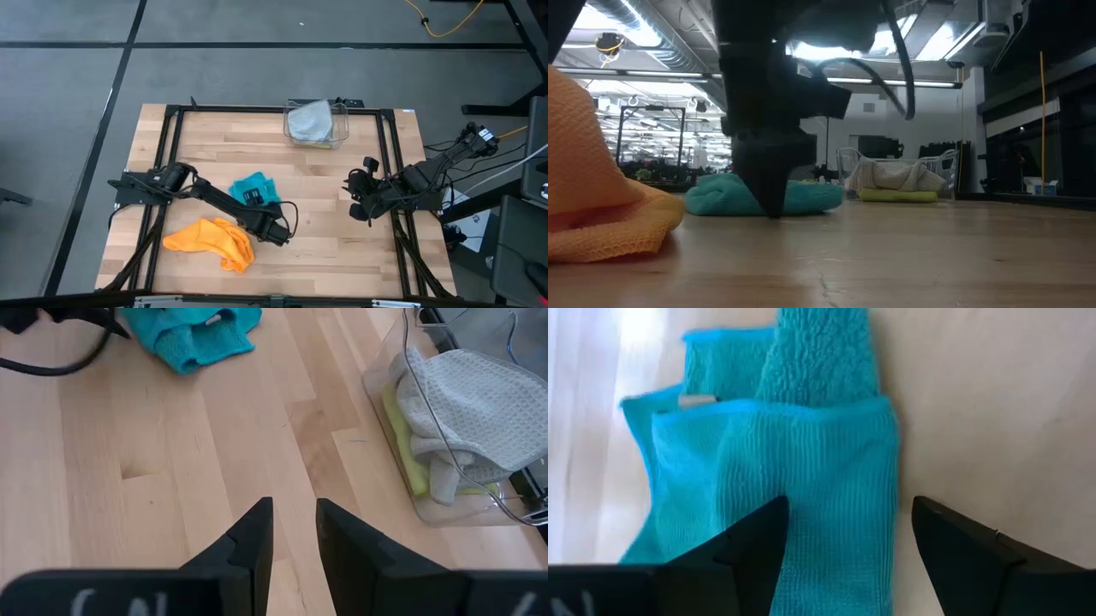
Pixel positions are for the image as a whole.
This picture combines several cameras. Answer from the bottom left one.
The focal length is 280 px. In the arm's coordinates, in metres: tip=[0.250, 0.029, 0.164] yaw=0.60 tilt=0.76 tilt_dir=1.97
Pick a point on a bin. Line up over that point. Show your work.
Bin: at (435, 510)
Where the gripper would land: (251, 548)
Gap right in the image ~ 0.217 m
Gap up in the image ~ 0.046 m
Image right, in the arm's axes = (cos(yaw), sin(yaw)) = (cos(0.60), sin(0.60)) = (0.825, 0.565)
Image up, in the arm's axes = (-sin(yaw), cos(yaw)) = (-0.565, 0.825)
Move = gap right * image right + gap up * image up = 0.217 * (0.825, 0.565) + 0.046 * (-0.565, 0.825) = (0.153, 0.161) m
Target = tip + move = (0.250, 0.029) + (0.153, 0.161) = (0.403, 0.190) m
Length of the move = sqrt(0.153**2 + 0.161**2) = 0.222 m
Lined up to begin with (within 0.02 m)? 0.222 >= 0.02, so no
